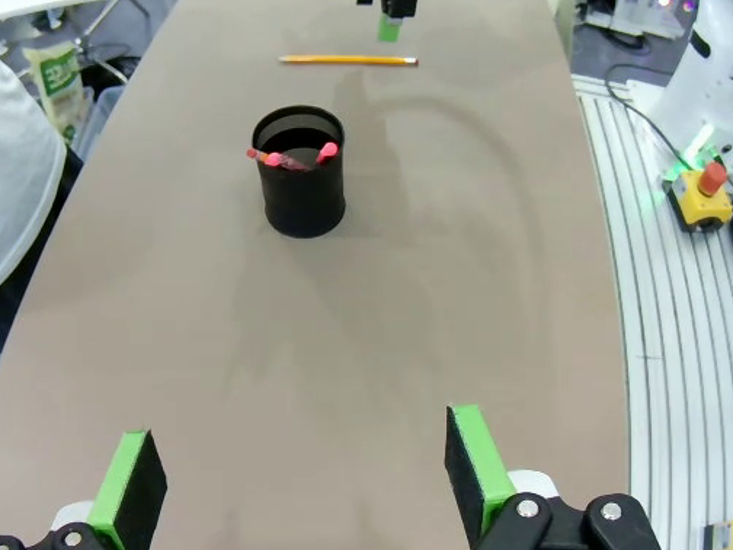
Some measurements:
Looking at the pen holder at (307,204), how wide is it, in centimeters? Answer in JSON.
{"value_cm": 7.3}
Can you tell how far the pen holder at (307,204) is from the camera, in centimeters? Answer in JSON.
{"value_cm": 47.3}
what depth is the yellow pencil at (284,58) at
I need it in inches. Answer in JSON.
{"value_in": 25.9}
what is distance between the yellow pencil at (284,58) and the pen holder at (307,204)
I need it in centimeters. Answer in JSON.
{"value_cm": 29.3}
